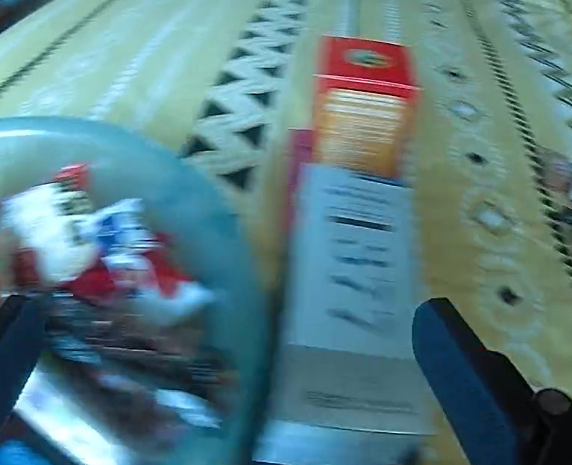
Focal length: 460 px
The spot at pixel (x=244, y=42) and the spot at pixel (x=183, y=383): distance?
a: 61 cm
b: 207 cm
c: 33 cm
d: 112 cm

a

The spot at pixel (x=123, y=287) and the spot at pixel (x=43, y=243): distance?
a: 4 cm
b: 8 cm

b

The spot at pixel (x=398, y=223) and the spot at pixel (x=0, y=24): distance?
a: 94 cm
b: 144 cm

b

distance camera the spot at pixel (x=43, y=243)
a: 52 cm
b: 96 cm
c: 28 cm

c

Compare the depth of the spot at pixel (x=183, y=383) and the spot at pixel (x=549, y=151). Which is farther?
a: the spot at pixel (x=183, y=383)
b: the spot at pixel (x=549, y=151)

b

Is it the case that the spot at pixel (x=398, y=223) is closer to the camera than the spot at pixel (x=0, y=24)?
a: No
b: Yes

b

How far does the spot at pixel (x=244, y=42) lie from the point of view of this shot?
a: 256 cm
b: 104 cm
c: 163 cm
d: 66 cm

d

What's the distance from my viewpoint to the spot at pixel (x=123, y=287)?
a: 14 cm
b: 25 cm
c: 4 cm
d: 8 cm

b

